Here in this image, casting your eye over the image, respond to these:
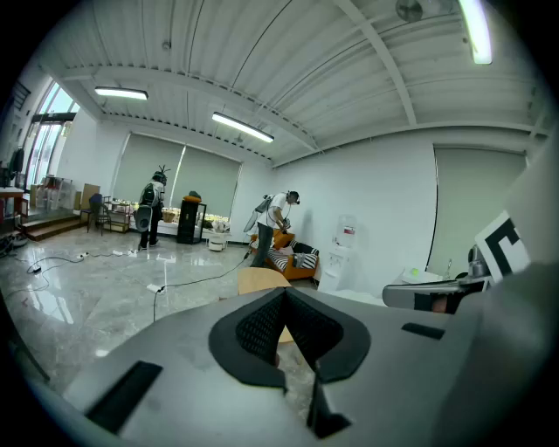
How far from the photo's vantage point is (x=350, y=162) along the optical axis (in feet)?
6.670

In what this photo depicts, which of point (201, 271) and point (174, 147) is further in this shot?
point (174, 147)

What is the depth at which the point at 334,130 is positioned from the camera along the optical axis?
204.7 centimetres

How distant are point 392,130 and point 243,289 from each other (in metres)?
2.677

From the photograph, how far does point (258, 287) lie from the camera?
1.050m

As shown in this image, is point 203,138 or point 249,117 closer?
point 249,117

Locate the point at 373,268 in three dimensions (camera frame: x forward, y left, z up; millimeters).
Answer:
(1545, -1235, -620)

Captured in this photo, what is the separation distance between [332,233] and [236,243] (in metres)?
2.870

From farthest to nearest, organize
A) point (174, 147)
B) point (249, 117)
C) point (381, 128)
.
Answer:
point (174, 147), point (249, 117), point (381, 128)

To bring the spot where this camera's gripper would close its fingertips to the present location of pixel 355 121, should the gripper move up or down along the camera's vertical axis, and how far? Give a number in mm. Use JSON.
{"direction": "up", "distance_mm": 1696}

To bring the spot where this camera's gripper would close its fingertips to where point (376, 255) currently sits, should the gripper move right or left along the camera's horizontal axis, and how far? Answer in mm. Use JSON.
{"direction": "right", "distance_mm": 1264}

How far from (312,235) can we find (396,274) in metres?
1.572

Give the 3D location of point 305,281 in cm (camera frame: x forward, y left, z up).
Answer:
(234.2, -42.2, -110.0)

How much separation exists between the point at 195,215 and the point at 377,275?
3.770 meters

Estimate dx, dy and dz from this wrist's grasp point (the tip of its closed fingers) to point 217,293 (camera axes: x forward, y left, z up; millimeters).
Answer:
(1305, 805, -817)

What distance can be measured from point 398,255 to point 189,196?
12.890 ft

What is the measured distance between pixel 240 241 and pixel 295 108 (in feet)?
11.808

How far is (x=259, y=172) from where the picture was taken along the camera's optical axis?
4.019m

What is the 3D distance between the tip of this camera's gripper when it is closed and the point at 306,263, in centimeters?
208.2

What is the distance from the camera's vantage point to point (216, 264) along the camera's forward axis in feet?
7.305

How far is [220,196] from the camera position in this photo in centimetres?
359.6

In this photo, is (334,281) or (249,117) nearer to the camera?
(334,281)

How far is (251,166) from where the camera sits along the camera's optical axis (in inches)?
150.99

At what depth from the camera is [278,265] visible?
2139 mm

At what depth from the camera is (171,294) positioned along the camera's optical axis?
1.095 metres

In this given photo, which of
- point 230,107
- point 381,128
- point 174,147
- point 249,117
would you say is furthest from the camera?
point 174,147

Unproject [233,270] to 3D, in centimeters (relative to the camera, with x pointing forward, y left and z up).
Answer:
(218.1, 86.8, -83.4)
